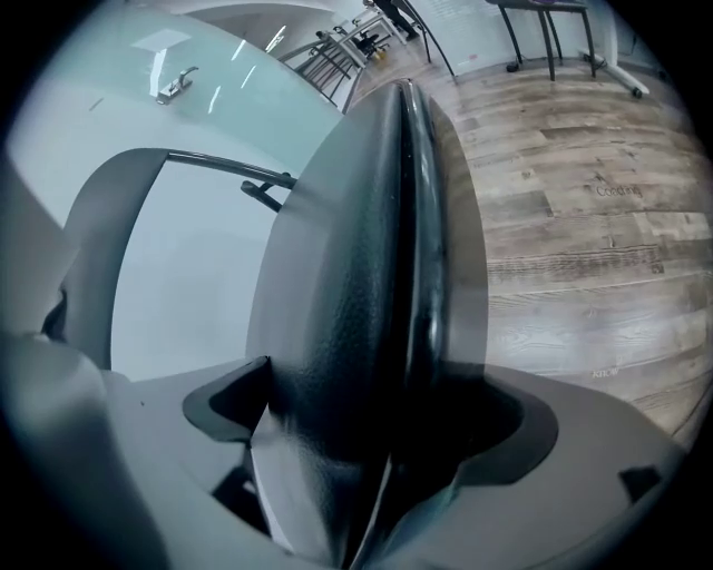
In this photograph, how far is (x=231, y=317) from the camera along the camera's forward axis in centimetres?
56.1

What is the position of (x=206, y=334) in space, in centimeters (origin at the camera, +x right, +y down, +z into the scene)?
(-55.3, 19.5, 48.3)

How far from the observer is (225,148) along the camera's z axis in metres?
0.52

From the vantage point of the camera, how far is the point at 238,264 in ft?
1.97

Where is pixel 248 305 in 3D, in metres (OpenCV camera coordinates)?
(-0.442, 0.099, 0.620)

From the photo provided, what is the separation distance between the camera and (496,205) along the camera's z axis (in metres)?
0.40

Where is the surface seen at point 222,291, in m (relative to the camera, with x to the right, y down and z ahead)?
(-0.514, 0.036, 0.544)

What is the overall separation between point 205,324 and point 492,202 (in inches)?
41.90

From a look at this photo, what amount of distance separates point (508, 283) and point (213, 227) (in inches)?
39.24

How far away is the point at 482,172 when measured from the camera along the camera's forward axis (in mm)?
441

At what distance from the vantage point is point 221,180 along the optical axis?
20.85 inches

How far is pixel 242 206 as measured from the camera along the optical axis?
60.8 cm

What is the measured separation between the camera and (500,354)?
32.5cm

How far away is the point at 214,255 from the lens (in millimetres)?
526
